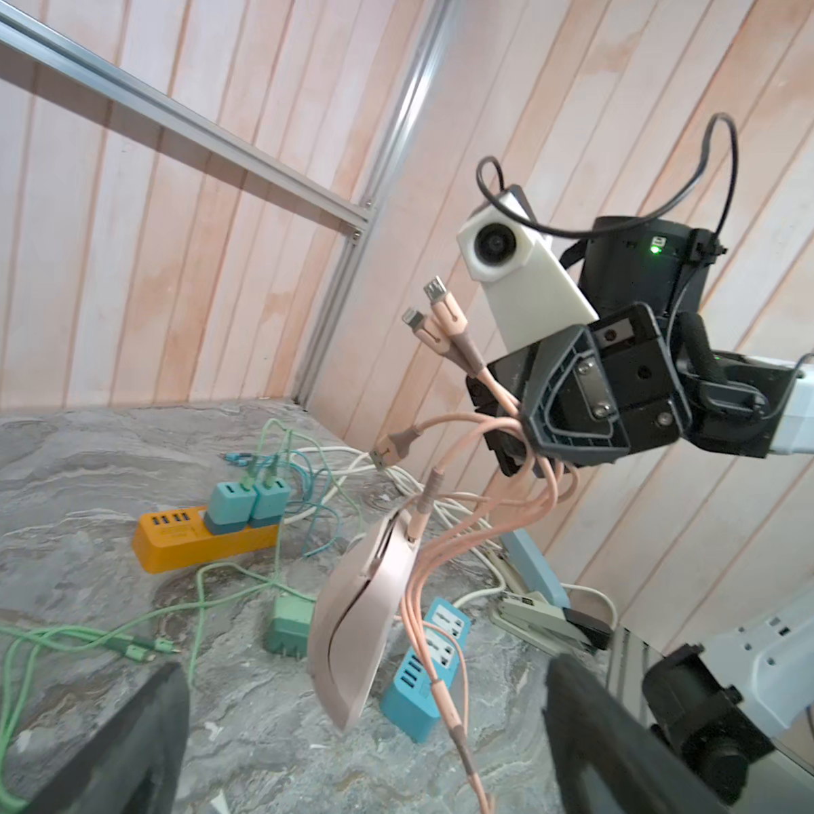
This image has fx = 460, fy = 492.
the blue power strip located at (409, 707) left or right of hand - Right.
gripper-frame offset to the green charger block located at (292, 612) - 0.070 metres left / 0.254 metres down / 0.238 metres forward.
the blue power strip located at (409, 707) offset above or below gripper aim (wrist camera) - 0.299 metres down.
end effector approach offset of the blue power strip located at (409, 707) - 0.182 metres.
